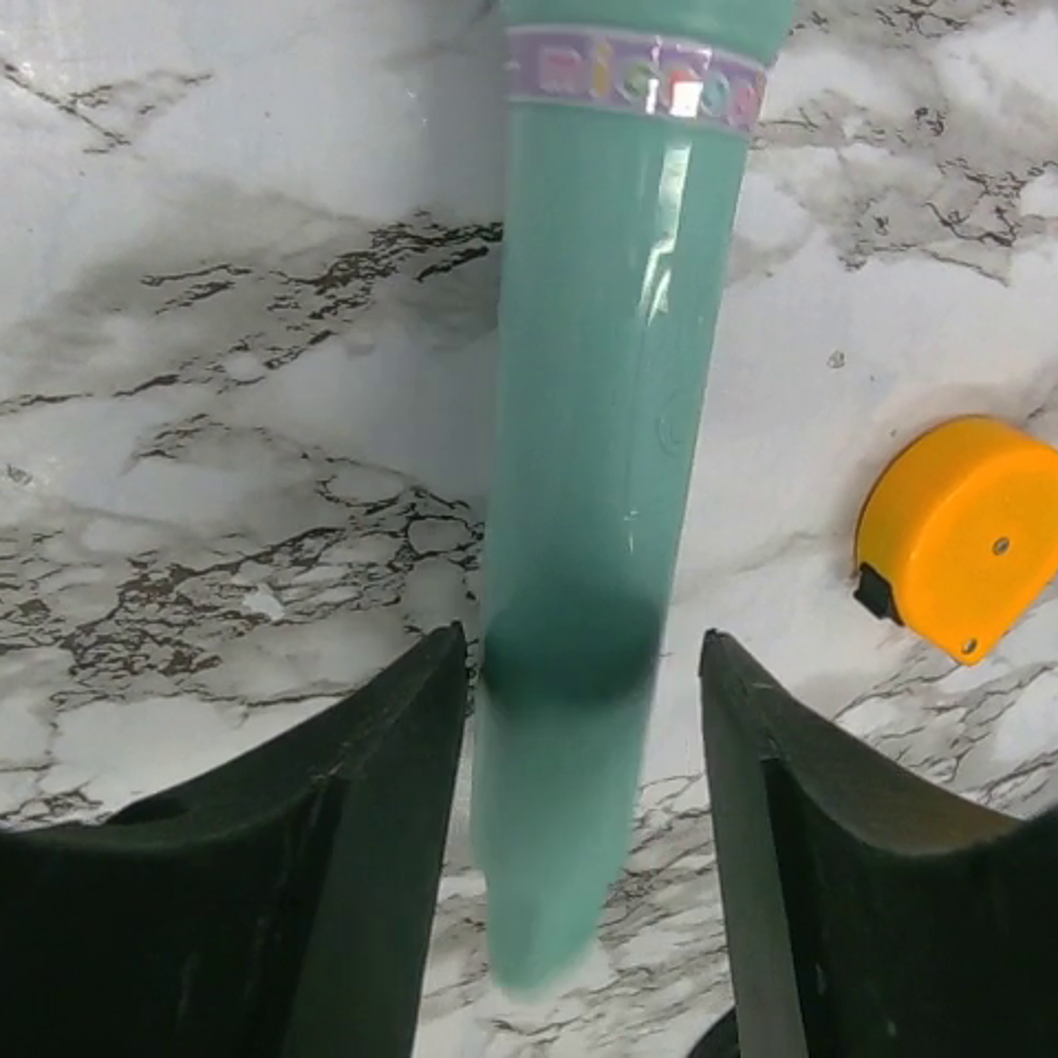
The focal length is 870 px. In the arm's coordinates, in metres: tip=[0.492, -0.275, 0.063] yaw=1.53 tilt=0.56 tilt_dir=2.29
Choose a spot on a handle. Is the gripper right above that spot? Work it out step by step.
Handle: pixel (583, 662)
Spot straight below the gripper: (584, 648)
Error right in the image: about -0.004 m
Error up in the image: about 0.006 m
Image right, in the arm's axes = (cos(yaw), sin(yaw)) = (cos(1.53), sin(1.53)) = (0.041, 0.999)
Image up, in the arm's axes = (-sin(yaw), cos(yaw)) = (-0.999, 0.041)
Move = error right * image right + error up * image up = -0.004 * (0.041, 0.999) + 0.006 * (-0.999, 0.041) = (-0.006, -0.004) m
Goal = tip + move = (0.492, -0.275) + (-0.006, -0.004) = (0.486, -0.279) m
Length of the move = sqrt((-0.006)^2 + (-0.004)^2) = 0.007 m
Lined up (within 0.02 m)? 0.007 < 0.02, so yes
